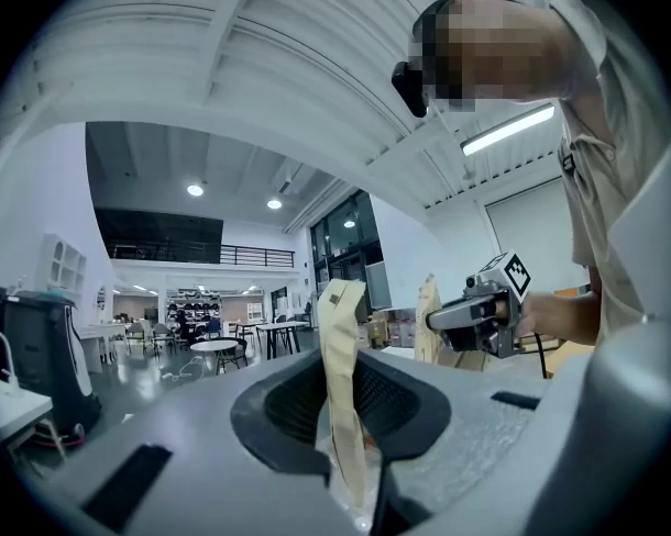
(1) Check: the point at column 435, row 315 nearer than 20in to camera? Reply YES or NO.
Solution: YES
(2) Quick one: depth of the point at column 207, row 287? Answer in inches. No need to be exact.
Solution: approximately 253in
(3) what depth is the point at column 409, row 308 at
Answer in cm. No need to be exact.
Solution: approximately 332cm
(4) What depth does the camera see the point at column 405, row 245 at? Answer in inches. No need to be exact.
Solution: approximately 145in
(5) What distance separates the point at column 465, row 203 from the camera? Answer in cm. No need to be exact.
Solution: approximately 263cm
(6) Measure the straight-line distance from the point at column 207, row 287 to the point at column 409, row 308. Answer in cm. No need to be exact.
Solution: approximately 808cm
